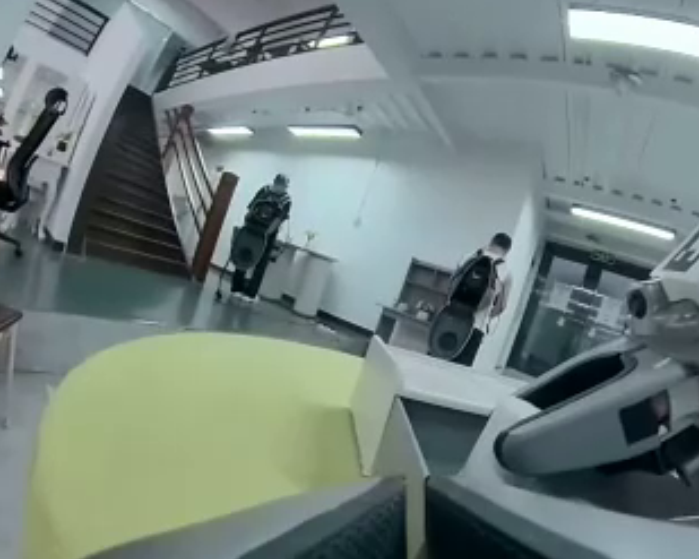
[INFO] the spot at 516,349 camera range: 194.9 in
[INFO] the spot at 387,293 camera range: 148.2 in
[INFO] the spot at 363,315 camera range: 152.3 in
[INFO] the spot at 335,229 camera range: 168.5 in
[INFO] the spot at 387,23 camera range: 89.3 in
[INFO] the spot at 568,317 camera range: 181.1 in
